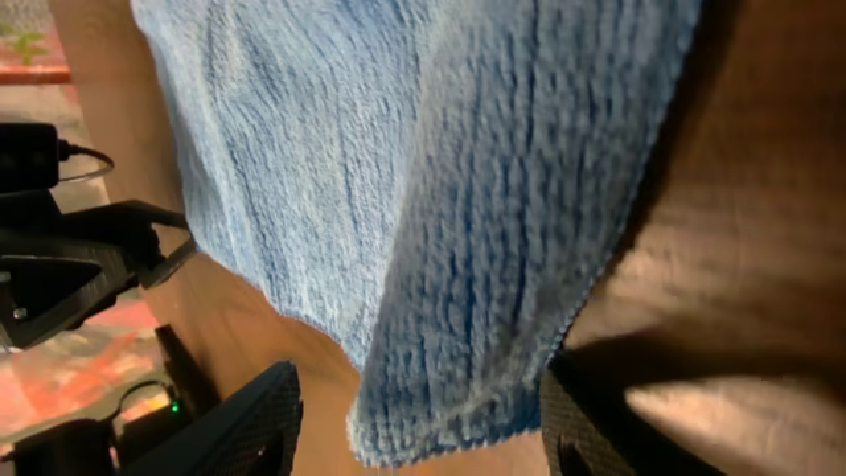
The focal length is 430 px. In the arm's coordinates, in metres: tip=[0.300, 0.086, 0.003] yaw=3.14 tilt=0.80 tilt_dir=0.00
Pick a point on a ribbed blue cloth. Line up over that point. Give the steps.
Ribbed blue cloth: pixel (403, 87)
Spot straight below the gripper: (418, 393)
Error right in the image ≈ -0.024 m
Error up in the image ≈ 0.061 m
Image right, in the arm's axes = (cos(yaw), sin(yaw)) = (cos(3.14), sin(3.14)) = (-1.000, 0.002)
Image up, in the arm's axes = (-sin(yaw), cos(yaw)) = (-0.002, -1.000)
Move = error right × image right + error up × image up = -0.024 × (-1.000, 0.002) + 0.061 × (-0.002, -1.000) = (0.024, -0.061) m
Target = tip + move = (0.300, 0.086) + (0.024, -0.061) = (0.324, 0.025) m
Distance to move = √(0.024² + (-0.061)²) = 0.066 m
Already lined up (within 0.02 m)? 0.066 ≥ 0.02, so no
